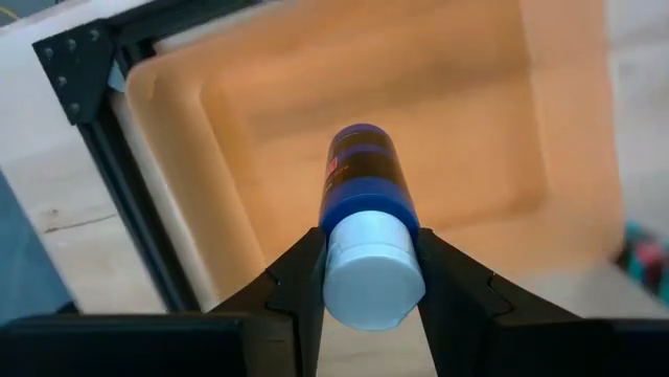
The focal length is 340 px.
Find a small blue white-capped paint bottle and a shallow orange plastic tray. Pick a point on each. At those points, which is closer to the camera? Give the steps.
Small blue white-capped paint bottle: at (360, 180), depth: about 10.6 cm
Shallow orange plastic tray: at (261, 94), depth: about 25.2 cm
Comparison: 10.6 < 25.2
Closer: small blue white-capped paint bottle
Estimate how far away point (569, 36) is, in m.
0.215
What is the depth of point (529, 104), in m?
0.231
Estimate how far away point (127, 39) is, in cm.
23.3
